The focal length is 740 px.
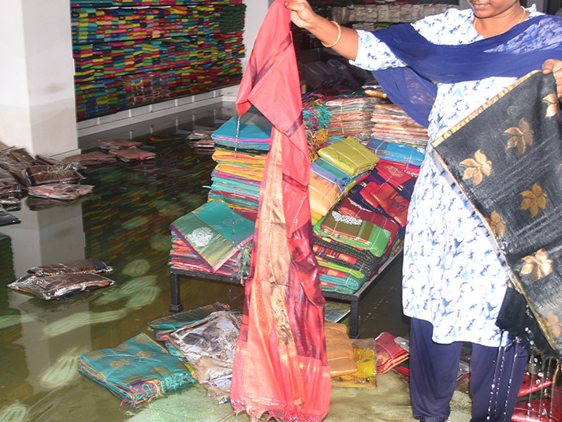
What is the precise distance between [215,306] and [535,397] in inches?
66.0

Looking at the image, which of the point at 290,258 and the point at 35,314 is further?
the point at 35,314

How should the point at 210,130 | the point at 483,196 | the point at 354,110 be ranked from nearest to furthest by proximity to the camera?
the point at 483,196
the point at 354,110
the point at 210,130

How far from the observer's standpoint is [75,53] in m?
8.81

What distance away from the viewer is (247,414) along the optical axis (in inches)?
122

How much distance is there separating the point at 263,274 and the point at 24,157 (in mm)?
4970

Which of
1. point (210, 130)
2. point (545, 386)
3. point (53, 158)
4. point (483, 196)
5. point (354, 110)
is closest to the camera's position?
point (483, 196)

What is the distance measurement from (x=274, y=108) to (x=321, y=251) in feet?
4.27

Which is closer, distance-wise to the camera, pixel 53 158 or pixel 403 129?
pixel 403 129

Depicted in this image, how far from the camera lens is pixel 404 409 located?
3.14 metres

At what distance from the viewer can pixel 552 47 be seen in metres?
2.30

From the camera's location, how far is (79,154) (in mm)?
7819

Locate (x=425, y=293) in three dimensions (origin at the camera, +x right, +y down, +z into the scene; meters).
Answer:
(0.50, 0.29, 2.63)

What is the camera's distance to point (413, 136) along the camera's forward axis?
4.92m

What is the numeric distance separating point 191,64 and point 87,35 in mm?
2649

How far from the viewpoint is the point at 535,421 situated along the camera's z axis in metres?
3.01

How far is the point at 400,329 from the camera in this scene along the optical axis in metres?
4.02

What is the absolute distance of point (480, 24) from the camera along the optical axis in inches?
98.0

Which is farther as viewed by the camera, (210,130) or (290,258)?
(210,130)

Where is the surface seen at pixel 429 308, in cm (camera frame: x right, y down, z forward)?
(51, 34, 262)

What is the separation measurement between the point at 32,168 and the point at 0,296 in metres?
2.81

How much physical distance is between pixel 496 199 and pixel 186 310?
7.16 ft

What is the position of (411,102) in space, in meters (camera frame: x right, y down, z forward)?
(0.46, -0.38, 2.67)
